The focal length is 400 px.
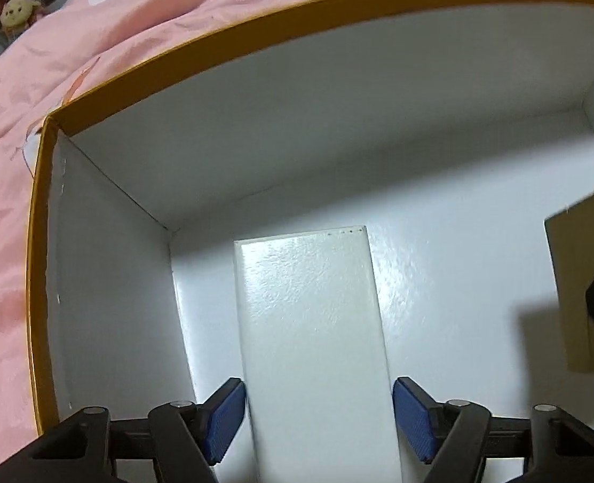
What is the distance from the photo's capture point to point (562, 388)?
6.34 inches

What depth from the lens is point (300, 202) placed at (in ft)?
0.748

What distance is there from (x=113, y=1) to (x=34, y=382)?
0.429 meters

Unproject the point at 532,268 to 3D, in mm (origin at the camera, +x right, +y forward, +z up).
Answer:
(127, 189, -11)

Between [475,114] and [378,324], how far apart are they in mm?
149

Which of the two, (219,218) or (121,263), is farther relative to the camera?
(219,218)

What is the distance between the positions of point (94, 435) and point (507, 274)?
0.198m

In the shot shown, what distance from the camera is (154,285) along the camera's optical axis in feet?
0.643

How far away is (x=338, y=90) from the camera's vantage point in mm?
177

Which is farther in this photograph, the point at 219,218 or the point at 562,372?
the point at 219,218

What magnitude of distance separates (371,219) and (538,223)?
98 millimetres

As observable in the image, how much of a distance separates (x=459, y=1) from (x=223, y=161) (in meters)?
0.137

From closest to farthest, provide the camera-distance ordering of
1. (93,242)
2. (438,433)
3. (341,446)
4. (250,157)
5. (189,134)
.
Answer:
(438,433), (341,446), (93,242), (189,134), (250,157)

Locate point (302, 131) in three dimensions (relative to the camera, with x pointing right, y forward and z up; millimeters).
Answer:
(2, 196, 56)

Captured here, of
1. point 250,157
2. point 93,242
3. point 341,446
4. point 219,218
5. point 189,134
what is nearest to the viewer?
point 341,446

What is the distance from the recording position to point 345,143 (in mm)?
214

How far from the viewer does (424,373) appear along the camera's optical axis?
0.591 ft

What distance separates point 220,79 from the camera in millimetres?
154

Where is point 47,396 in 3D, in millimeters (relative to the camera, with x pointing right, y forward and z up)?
(-75, 94, -42)

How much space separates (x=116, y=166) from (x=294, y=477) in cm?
15.7

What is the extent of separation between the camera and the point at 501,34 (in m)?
0.157

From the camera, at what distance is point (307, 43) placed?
148 mm

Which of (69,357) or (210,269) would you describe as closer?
(69,357)
